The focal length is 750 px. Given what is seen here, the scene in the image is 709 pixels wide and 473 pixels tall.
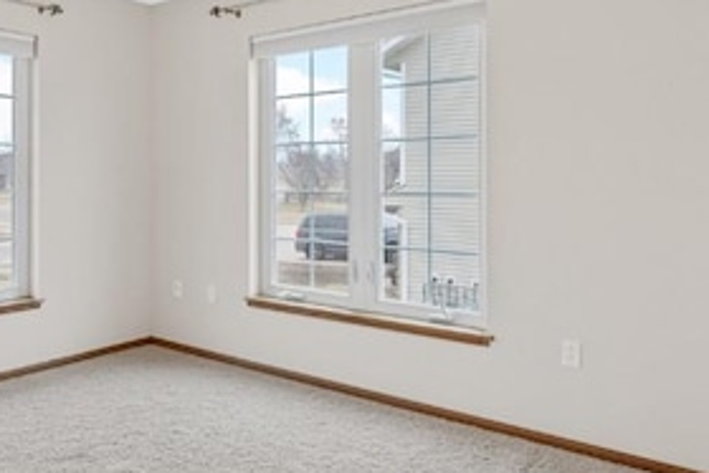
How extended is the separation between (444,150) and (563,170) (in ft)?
2.09

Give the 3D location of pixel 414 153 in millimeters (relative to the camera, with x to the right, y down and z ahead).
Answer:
(283, -453, 4053)

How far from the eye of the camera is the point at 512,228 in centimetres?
368

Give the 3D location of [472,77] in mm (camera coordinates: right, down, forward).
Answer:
(549, -800, 3813)

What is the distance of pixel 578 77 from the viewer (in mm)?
3458

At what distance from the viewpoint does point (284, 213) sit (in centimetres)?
459

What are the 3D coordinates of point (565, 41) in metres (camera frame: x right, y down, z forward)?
(0.90, -0.87, 3.47)

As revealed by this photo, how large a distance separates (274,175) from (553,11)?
186cm

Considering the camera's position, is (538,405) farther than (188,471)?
Yes

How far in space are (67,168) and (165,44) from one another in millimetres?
1119

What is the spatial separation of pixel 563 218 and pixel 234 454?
178cm

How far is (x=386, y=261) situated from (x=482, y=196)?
2.29 feet

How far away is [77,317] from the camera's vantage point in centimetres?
454

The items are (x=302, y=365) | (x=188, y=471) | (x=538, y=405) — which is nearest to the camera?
(x=188, y=471)

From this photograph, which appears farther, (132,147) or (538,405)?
(132,147)

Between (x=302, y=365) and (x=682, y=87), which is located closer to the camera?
(x=682, y=87)

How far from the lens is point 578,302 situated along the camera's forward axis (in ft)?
11.6

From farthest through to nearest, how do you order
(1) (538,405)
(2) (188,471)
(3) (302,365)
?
(3) (302,365) → (1) (538,405) → (2) (188,471)

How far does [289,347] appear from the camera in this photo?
14.7ft

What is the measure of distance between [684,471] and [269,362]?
2.17 meters

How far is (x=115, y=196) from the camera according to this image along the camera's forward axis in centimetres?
475

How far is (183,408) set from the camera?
150 inches

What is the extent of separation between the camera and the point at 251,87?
4513mm
